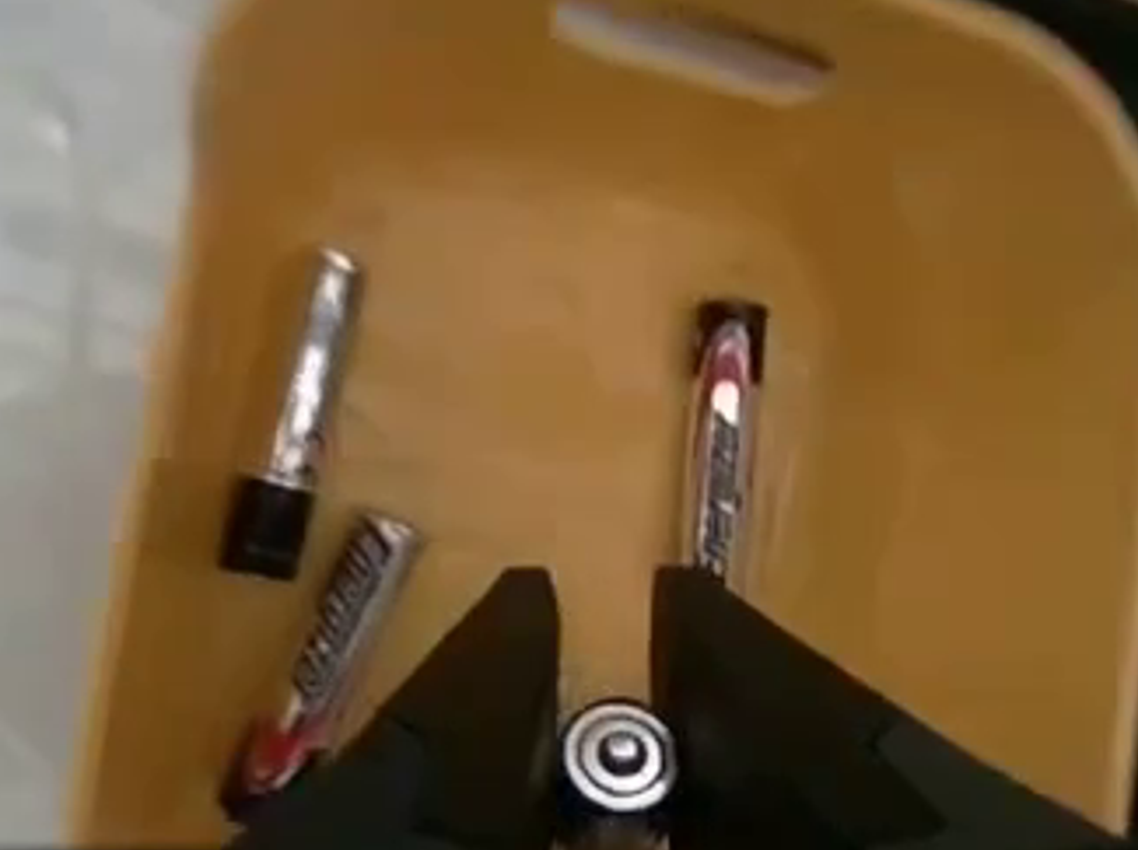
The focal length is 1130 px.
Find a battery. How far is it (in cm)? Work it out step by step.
Pixel: (285, 739)
Endpoints: (251, 810), (397, 523)
Apparent size = sqrt((397 - 251)^2 + (810 - 523)^2) = 322 px
Physical size ≈ 4.1 cm
Depth = focal length * physical size / apparent size = 1130 * 4.1 / 322 = 14.4 cm
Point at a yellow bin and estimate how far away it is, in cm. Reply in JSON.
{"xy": [614, 110], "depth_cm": 14.8}
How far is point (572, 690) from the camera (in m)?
0.158
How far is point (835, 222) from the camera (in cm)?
15.8
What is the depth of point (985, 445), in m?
0.144
